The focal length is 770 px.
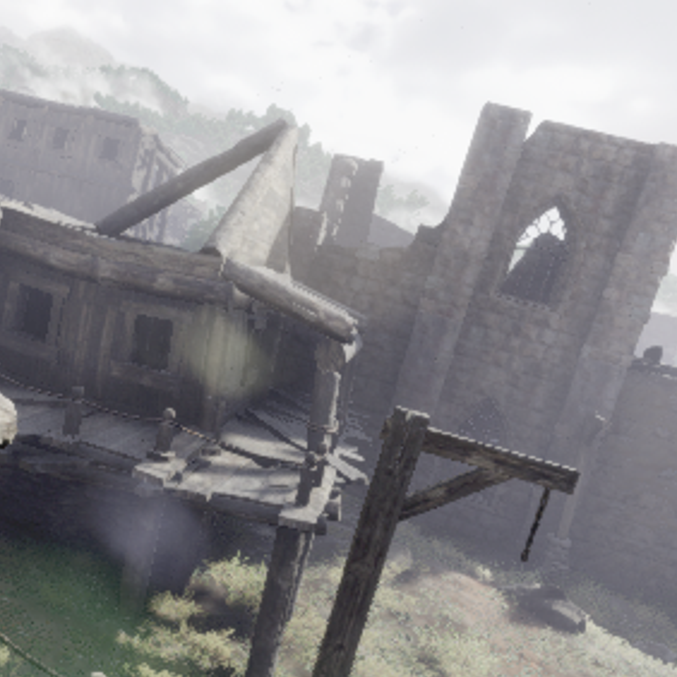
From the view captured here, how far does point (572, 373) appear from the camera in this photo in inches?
942

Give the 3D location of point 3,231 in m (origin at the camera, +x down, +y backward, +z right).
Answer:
(-1.98, -13.68, -6.24)

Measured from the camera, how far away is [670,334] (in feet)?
194

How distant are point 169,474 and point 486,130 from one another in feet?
53.9

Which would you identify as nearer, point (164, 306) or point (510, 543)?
point (164, 306)

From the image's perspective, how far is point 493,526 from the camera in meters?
24.1

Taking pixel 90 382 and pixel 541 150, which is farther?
pixel 541 150

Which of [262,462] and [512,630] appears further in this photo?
[512,630]

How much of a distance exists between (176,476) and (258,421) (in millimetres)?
4851

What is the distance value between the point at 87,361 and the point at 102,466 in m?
3.06

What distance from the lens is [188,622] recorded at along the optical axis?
12.1 metres

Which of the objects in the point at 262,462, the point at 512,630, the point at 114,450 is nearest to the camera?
the point at 114,450

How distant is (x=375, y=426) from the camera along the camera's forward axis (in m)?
24.2

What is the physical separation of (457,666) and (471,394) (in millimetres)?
11375

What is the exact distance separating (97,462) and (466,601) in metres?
9.22

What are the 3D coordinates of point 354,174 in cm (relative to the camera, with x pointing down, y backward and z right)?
(-641, -3251, 32)

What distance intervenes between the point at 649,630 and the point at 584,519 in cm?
398

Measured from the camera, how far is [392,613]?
1536 cm

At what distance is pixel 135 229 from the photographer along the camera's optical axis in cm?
3608

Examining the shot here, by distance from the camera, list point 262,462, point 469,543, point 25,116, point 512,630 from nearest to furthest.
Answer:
point 262,462 < point 512,630 < point 469,543 < point 25,116

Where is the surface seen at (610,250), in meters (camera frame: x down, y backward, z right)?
(-2.27, -24.01, 7.36)

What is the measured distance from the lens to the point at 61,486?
13.5 meters

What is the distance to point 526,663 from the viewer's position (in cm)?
1474
